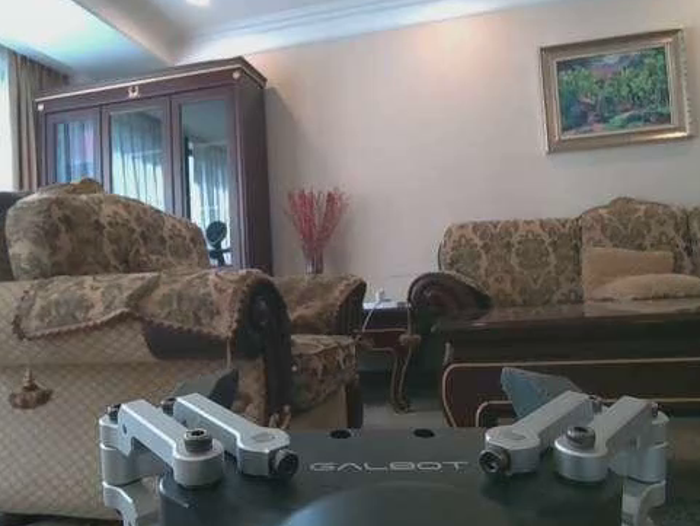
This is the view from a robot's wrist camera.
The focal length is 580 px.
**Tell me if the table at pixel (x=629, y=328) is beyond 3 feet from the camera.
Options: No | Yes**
Yes

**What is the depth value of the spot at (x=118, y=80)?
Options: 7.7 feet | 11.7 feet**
11.7 feet

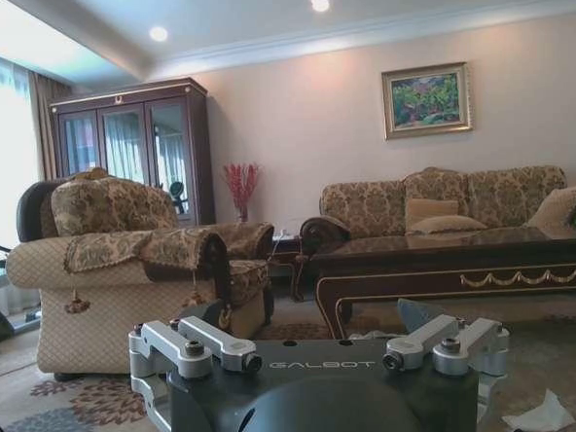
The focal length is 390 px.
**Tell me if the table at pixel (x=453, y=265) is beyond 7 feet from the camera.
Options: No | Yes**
No

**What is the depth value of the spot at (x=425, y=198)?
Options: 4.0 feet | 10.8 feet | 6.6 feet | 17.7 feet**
10.8 feet

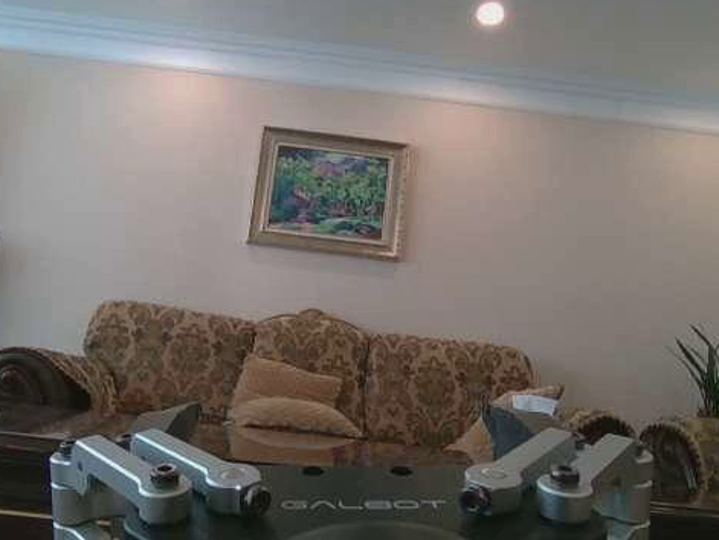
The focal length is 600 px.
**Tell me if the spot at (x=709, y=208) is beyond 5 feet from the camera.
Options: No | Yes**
Yes

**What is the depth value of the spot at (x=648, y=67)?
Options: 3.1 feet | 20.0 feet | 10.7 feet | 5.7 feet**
10.7 feet

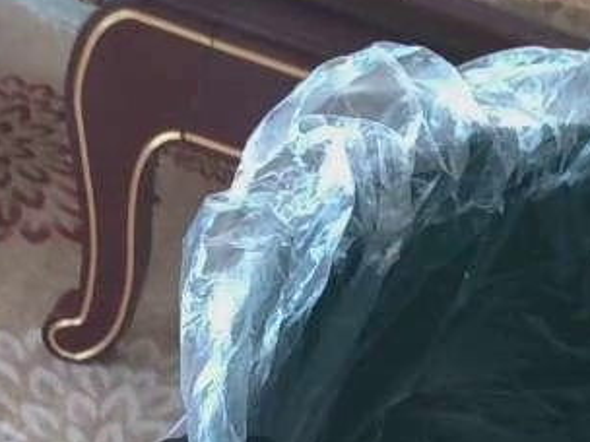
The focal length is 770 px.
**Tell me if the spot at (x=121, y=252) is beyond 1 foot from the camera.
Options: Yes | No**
Yes

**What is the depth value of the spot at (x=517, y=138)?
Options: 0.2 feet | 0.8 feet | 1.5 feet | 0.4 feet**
0.8 feet

